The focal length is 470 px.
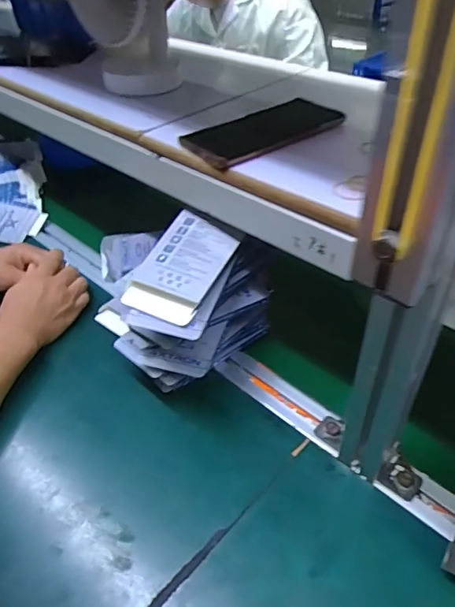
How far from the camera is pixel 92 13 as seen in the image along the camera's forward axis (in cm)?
54.8

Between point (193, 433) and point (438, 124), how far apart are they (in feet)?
1.231

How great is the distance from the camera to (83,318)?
605mm

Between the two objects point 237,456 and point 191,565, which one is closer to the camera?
point 191,565

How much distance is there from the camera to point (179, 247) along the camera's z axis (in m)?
0.468

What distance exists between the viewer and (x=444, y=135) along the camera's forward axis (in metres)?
0.196

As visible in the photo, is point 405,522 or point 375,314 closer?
point 375,314

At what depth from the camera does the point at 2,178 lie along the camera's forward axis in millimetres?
809

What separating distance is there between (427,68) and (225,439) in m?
0.381

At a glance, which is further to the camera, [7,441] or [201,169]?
[7,441]

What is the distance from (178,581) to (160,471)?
3.76 inches

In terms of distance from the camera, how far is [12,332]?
1.747ft

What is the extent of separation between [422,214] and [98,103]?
0.449 metres

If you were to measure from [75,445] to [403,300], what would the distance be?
0.366 metres

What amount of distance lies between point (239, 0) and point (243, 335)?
973 mm

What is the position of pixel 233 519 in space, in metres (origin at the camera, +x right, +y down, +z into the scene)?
(0.005, 0.194, 0.423)

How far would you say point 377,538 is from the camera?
40.7 cm

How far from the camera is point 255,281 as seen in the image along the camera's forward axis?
0.526m

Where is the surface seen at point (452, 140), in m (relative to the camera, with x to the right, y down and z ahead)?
(0.094, -0.068, 0.197)

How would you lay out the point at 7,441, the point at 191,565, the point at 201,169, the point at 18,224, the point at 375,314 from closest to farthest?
1. the point at 375,314
2. the point at 191,565
3. the point at 201,169
4. the point at 7,441
5. the point at 18,224

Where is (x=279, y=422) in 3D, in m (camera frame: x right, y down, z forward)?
(0.054, 0.124, 0.489)

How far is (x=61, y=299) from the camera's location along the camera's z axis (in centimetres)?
58.7

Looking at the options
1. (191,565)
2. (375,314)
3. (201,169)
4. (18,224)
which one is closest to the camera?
(375,314)
